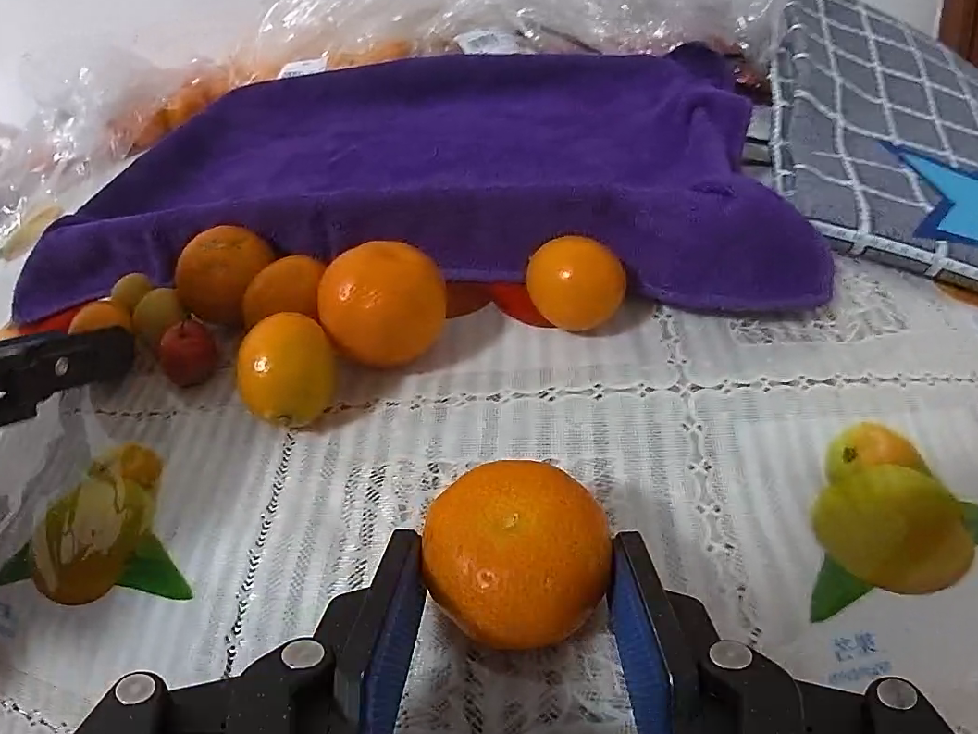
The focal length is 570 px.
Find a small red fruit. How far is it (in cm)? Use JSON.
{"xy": [189, 350], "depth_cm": 18.1}
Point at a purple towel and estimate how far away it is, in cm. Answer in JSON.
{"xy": [466, 157], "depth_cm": 28.5}
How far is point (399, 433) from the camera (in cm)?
16.7
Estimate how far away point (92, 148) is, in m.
0.355
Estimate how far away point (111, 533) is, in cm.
14.5
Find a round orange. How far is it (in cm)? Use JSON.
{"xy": [517, 546], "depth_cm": 10.3}
